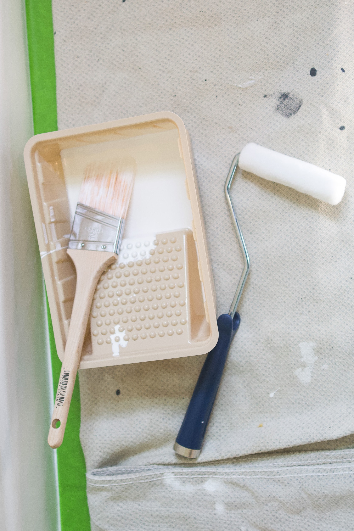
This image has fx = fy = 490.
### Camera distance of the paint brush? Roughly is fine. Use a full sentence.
The camera sees the paint brush at a depth of 18 inches.

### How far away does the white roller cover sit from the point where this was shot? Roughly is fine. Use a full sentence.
Judging by eye, the white roller cover is 19 inches from the camera.

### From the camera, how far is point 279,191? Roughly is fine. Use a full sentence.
In this image, the depth of point 279,191 is roughly 19 inches.

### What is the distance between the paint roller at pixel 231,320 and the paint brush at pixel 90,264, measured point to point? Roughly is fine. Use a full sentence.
The distance of the paint roller at pixel 231,320 from the paint brush at pixel 90,264 is about 6 inches.

